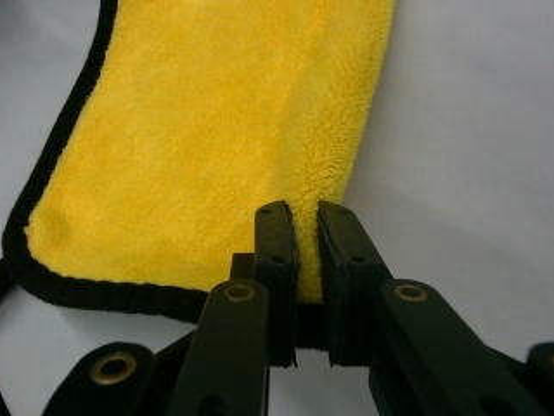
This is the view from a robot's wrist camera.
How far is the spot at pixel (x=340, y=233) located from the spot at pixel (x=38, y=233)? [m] 0.146 m.
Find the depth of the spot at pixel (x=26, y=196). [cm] 17.8 cm.
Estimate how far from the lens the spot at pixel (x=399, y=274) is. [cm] 12.9 cm.
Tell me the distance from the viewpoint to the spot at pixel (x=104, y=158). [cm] 17.8 cm.
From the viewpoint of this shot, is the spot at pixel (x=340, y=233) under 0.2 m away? Yes.
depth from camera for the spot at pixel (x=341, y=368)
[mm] 123 mm.
